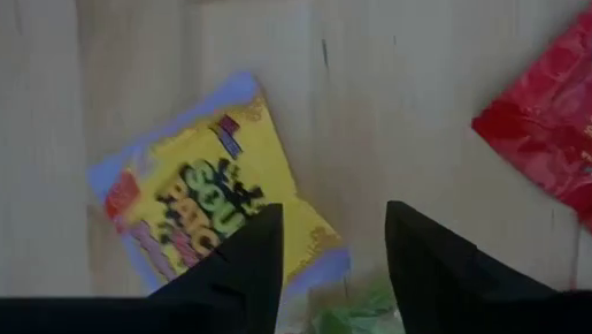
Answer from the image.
The range from the camera to the small green packet at [356, 329] is 0.132 m.
Seen from the camera, the surface at [222, 9] lies at a depth of 0.131 m.
The range from the camera to the yellow candy packet at [212, 192] is 0.139 m.
As far as I can tell, the red packet at [585, 127] is 0.113 m from the camera.
